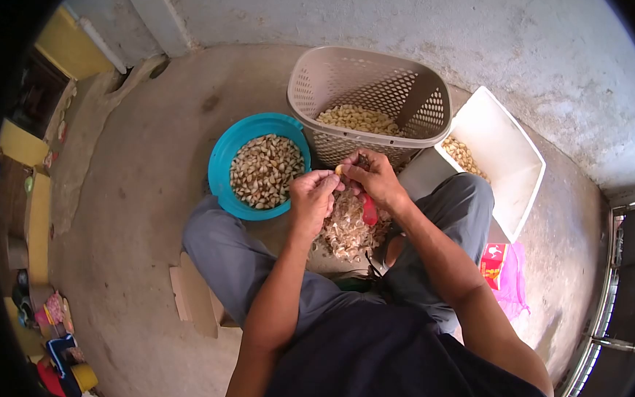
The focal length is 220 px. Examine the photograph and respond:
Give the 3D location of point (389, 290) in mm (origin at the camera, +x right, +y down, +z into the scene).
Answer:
(151, 195, 427)

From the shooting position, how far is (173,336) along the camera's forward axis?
0.854 m

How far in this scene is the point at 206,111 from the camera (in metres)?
1.021

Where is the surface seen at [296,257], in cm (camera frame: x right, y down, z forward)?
(-3.6, 10.0, 37.2)

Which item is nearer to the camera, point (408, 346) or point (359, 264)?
point (408, 346)

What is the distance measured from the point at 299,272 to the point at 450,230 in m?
0.313

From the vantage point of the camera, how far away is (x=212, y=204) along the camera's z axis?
686 millimetres

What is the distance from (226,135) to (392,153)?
23.63 inches

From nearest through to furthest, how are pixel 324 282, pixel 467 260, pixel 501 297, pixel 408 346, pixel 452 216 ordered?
pixel 408 346, pixel 467 260, pixel 452 216, pixel 324 282, pixel 501 297

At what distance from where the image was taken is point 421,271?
406 mm

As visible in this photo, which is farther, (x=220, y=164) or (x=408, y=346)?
(x=220, y=164)

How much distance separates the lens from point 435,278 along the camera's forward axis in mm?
354

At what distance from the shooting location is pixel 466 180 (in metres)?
0.406

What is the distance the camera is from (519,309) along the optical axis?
0.529 meters

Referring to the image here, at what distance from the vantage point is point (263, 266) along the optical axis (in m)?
0.408

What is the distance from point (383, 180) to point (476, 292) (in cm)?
26.4

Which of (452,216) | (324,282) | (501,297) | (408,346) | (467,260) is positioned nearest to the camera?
(408,346)

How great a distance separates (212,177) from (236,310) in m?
0.540

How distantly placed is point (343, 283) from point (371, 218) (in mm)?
217

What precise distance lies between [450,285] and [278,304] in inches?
12.05

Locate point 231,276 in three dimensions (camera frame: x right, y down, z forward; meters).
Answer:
(-0.168, 0.147, 0.387)

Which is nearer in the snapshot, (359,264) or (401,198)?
(401,198)

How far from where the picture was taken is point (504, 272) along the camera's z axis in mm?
597
